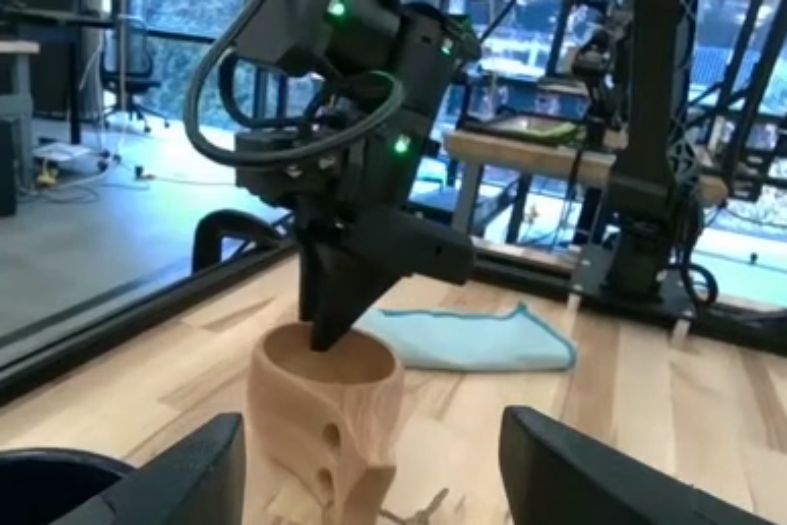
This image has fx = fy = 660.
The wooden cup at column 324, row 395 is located 23.7cm from the end effector's fingertips.
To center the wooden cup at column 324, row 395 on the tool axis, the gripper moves 0.3cm to the left and 9.8cm down.
